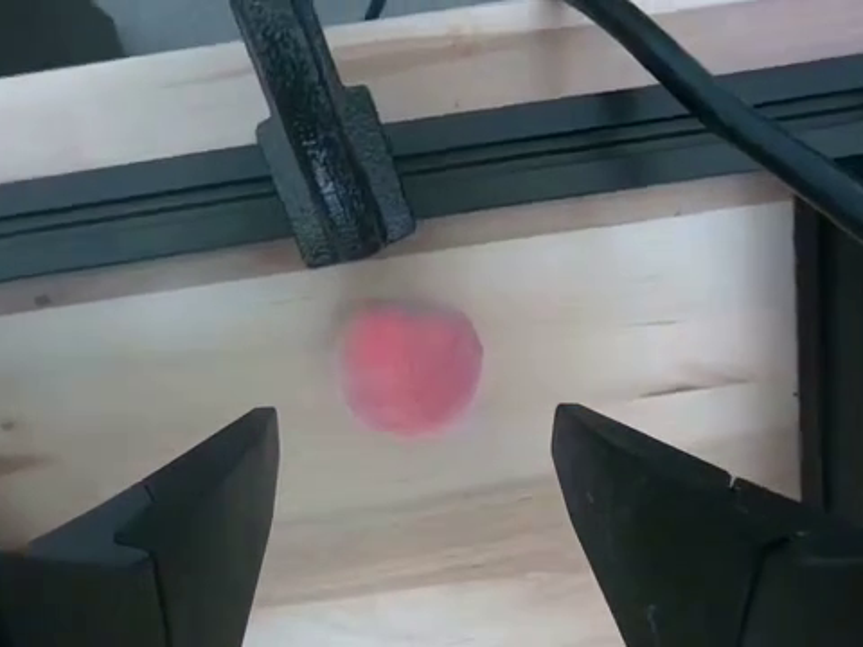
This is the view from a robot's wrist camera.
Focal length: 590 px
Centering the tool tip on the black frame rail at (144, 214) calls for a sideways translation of 5.6 cm to the left.
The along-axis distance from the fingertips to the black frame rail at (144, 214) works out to 2.6 cm.
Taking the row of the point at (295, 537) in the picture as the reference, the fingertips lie above it.
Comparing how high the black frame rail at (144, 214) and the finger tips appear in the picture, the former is higher.
